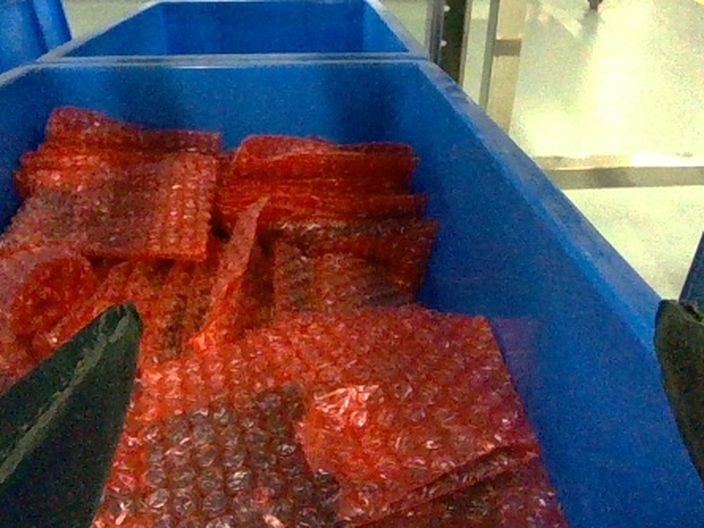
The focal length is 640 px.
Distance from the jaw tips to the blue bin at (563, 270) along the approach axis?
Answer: Close to 0.114 m.
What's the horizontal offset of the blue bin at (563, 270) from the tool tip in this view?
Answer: Probably 0.073 m right.
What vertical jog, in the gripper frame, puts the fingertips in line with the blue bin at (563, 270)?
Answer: The gripper should go 0.075 m down.
